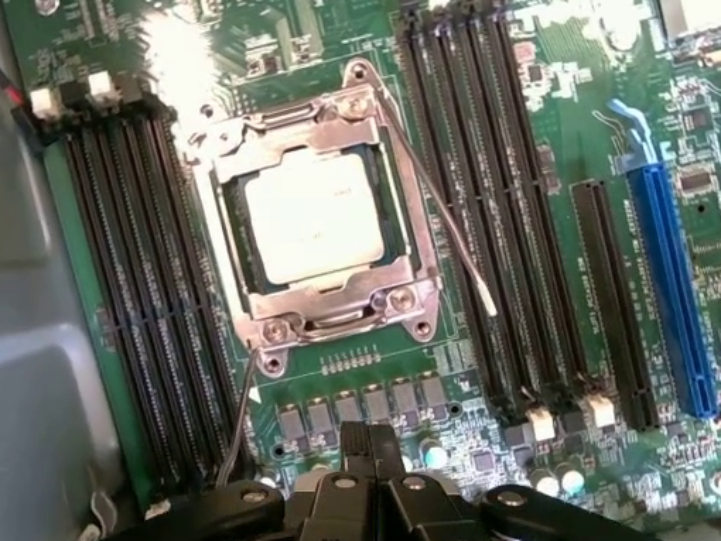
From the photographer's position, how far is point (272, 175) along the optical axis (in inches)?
7.48

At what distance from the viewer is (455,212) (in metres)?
0.197

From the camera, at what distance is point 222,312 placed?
200 mm

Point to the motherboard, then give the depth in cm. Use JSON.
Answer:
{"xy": [200, 12], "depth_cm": 19.4}

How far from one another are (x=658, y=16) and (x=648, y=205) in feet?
0.221

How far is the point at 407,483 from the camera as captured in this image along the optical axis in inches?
4.32

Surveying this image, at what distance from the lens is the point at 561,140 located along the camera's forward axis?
0.660 feet

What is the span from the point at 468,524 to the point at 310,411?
11.2 centimetres

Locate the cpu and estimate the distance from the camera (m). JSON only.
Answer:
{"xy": [314, 215], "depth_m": 0.191}

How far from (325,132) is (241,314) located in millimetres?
71

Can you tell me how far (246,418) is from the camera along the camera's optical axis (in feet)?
0.662

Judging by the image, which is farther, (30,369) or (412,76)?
(412,76)

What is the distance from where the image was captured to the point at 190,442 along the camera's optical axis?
199 mm

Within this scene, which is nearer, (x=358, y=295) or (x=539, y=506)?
(x=539, y=506)

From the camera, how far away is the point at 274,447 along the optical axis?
0.666 ft

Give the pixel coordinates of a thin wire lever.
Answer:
[461,245]

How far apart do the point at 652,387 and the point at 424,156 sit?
11.7 cm

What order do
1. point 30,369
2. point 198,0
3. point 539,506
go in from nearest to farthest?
point 539,506 < point 30,369 < point 198,0

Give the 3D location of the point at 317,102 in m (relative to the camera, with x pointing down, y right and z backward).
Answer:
(-0.058, -0.015, -0.192)

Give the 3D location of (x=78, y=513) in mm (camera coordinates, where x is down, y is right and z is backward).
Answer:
(79, -91, -173)
